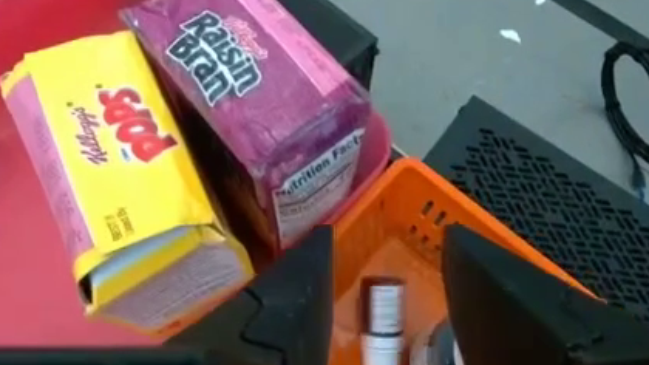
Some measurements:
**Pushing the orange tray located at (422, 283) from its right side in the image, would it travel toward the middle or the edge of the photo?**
the middle

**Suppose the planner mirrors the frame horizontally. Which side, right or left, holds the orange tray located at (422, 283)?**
left

